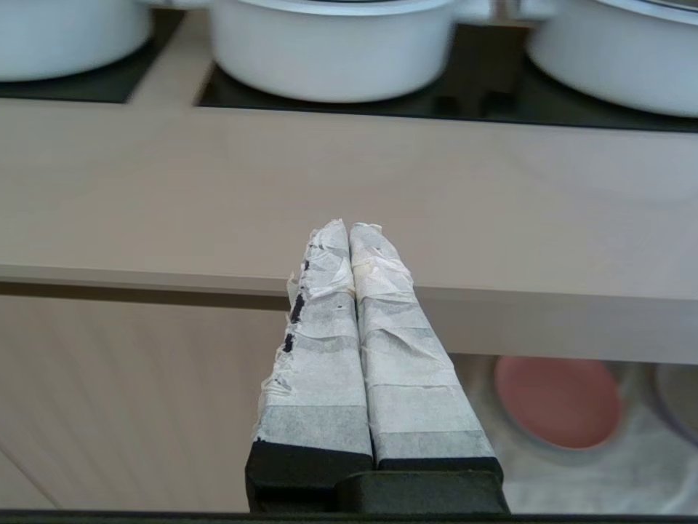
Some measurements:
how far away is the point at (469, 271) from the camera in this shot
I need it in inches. That's 15.3 inches.
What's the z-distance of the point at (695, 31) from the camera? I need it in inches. Roughly 21.1 inches from the viewpoint.
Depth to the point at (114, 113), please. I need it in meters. That's 0.510 meters.
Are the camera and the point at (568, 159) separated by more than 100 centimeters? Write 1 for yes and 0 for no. 0
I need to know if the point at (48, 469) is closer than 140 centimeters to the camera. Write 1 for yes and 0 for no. 1
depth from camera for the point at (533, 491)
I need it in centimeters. 74.5 centimeters from the camera.
